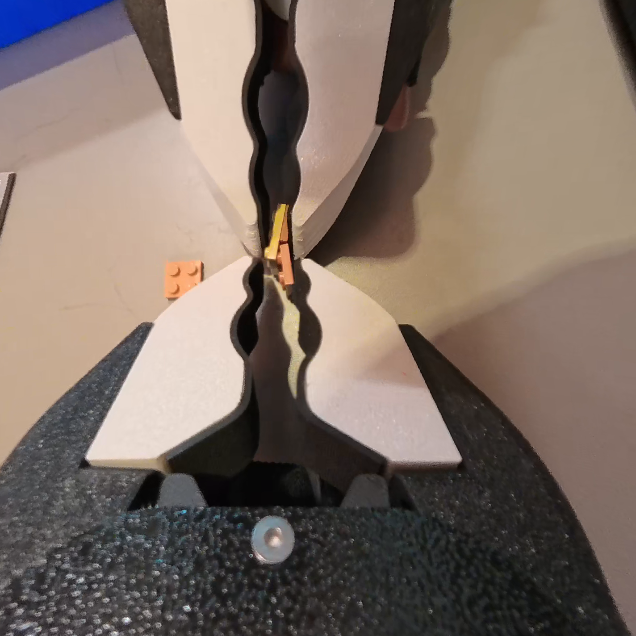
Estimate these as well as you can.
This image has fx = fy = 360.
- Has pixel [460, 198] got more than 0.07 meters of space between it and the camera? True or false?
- True
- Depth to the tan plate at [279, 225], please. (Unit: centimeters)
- Approx. 13.4 centimeters
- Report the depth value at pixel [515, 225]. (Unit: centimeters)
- Approx. 15.4 centimeters
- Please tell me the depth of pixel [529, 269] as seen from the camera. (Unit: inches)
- Approx. 5.9 inches
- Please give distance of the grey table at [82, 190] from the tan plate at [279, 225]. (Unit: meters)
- Approx. 0.112 meters
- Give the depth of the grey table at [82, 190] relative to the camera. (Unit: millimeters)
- Approx. 164 millimeters
